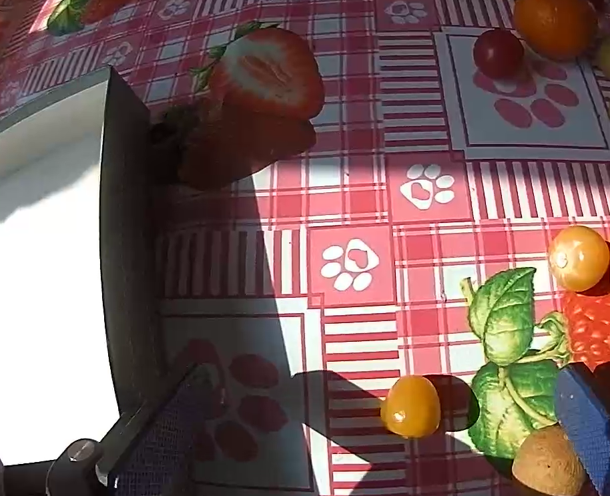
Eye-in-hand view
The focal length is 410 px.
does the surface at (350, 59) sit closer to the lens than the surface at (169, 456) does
No.

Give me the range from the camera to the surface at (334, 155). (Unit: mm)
153 mm.

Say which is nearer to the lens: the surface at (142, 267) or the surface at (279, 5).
The surface at (142, 267).

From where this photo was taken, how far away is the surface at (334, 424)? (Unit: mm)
127 mm.

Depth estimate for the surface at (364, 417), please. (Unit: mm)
126 mm.

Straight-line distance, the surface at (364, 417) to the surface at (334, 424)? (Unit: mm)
10 mm.

